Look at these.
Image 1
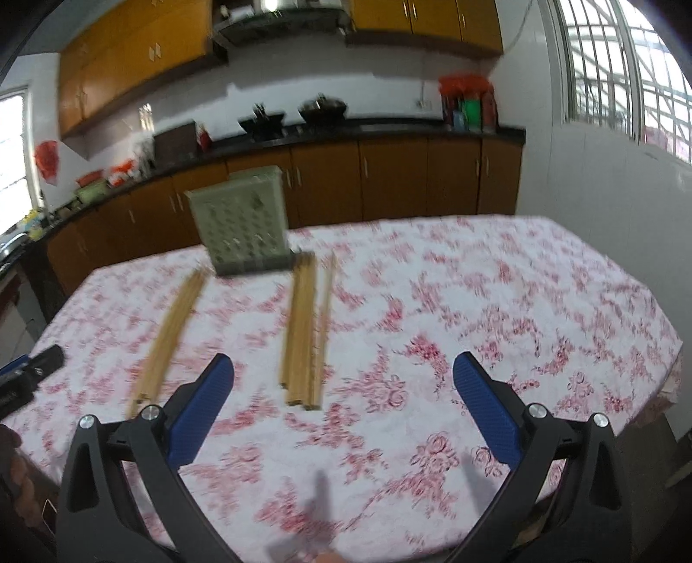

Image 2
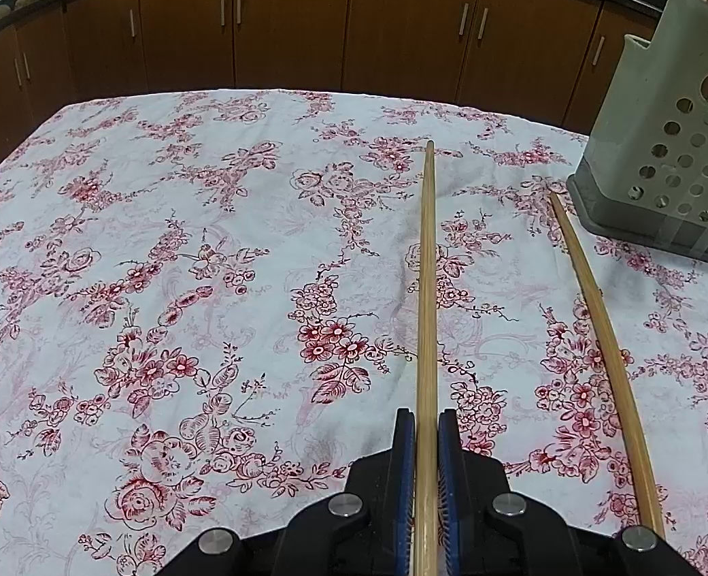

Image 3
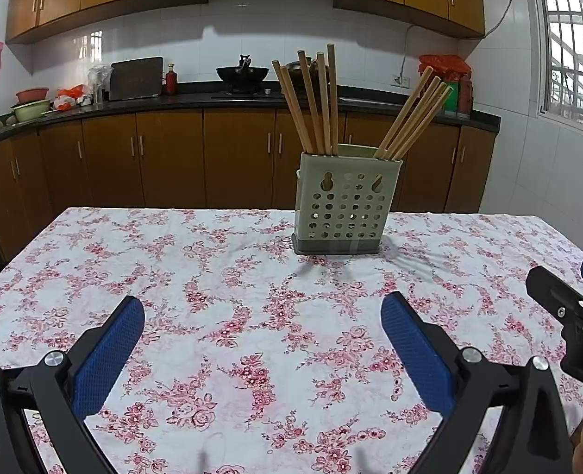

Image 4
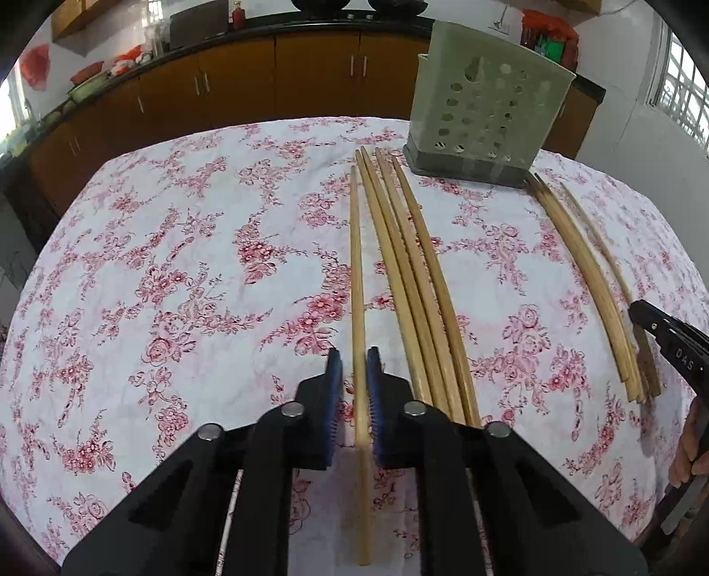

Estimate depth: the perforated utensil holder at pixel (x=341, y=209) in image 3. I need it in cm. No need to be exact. Looks like 38 cm.
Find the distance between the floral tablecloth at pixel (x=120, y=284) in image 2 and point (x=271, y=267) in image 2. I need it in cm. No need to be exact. I get 7 cm.
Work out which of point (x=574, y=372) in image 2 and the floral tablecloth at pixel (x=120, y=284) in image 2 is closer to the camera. Point (x=574, y=372) in image 2, by the look of it.
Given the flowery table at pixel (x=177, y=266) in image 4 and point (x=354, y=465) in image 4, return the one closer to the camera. Point (x=354, y=465) in image 4 is closer to the camera.
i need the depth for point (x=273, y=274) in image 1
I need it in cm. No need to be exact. Somewhere near 39 cm.
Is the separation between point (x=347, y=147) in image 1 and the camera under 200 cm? Yes.
